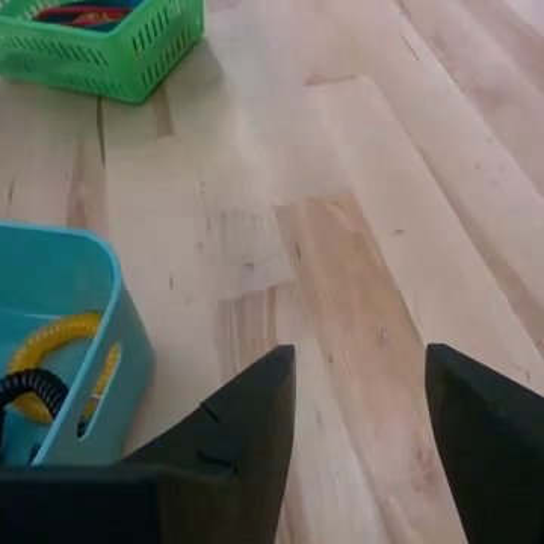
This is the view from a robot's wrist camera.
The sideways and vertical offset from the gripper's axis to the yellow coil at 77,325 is 0.117 meters left and 0.039 meters down.
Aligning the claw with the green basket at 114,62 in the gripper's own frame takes 0.130 meters left and 0.076 meters up.
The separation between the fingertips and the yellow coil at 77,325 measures 0.158 meters.
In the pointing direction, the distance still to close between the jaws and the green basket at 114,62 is 0.213 meters.
